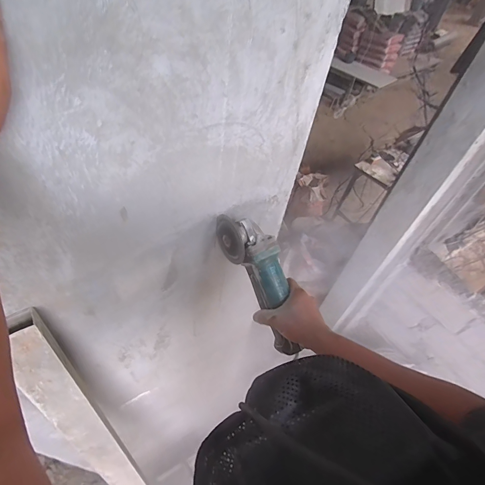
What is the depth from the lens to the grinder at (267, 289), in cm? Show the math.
Opposite edges: (221, 214), (298, 353)
Physical size across the line of sight ≈ 30.9 cm
Size in pixels = √((298 − 221)² + (353 − 214)²) = 159 px
Focal length ≈ 310 px
Depth = focal length × physical size ÷ size in pixels = 310 × 30.9 ÷ 159 = 60.2 cm
